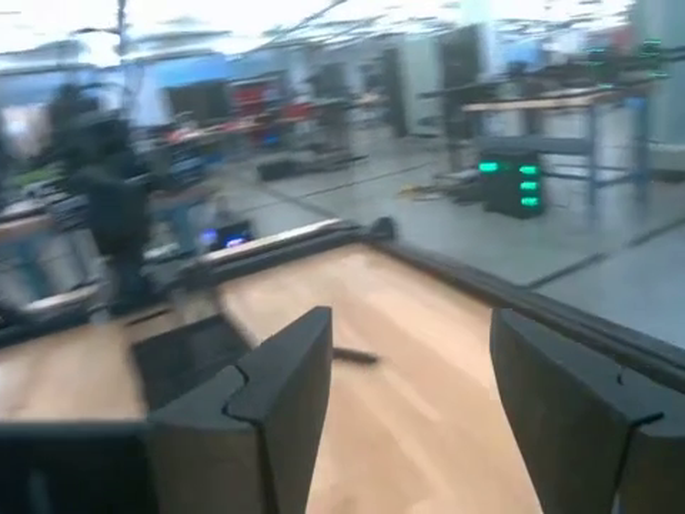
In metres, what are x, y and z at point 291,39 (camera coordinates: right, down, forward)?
(-0.403, -1.764, 3.764)

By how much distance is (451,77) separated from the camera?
3582 millimetres

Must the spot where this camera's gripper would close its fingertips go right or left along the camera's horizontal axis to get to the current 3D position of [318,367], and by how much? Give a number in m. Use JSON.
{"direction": "left", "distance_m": 0.023}

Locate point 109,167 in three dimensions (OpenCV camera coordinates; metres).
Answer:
(-0.266, -0.103, 0.547)

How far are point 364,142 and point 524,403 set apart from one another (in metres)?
4.063

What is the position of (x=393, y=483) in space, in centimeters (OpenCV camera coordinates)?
(3.5, 15.2, 30.9)

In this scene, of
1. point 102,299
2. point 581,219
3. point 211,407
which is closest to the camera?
point 211,407

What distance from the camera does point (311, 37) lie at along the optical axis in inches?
148.20

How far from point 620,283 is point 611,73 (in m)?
1.565

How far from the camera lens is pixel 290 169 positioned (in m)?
4.059

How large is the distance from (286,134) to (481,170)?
1.676m

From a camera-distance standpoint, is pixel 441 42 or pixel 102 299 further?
pixel 441 42

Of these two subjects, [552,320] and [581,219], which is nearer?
[552,320]

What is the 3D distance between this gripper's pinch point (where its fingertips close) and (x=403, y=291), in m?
0.486

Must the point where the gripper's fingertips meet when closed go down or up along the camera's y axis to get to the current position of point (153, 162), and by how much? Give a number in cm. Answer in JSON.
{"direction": "up", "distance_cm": 13.0}

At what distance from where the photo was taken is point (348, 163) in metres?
4.100

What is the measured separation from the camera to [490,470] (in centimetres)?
30.2

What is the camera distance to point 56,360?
58.6 centimetres

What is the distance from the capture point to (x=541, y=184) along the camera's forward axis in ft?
10.067

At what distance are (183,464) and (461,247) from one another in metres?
2.914

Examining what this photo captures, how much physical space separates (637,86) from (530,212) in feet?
3.362

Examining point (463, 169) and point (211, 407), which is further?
point (463, 169)

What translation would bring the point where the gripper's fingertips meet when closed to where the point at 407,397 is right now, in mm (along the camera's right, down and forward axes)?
(38, 102, 284)

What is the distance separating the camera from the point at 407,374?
0.423m

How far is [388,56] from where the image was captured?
3.768m

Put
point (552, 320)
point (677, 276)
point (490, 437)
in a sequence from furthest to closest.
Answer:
point (677, 276)
point (552, 320)
point (490, 437)

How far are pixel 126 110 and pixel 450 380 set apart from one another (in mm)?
489
